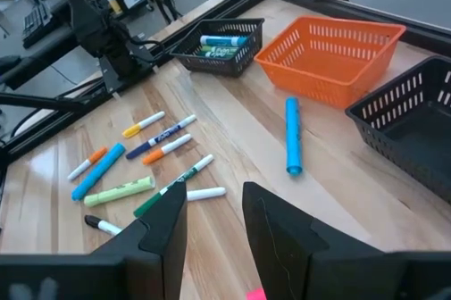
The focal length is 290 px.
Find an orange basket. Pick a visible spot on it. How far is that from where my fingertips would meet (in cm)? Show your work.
Where the fingertips would meet: at (215, 191), depth: about 10.9 cm
Orange basket: at (323, 61), depth: about 43.9 cm
Ahead = object depth - fingertip depth = 43.9 - 10.9 = 33.0 cm
Right of the fingertips: about 19.8 cm
Down from the fingertips: about -14.1 cm
Straight-line distance = sqrt(ahead^2 + right^2 + down^2) = sqrt(33.0^2 + 19.8^2 + (-14.1)^2) = 41.0 cm
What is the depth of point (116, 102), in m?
0.64
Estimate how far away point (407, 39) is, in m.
0.39
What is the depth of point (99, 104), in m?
0.66
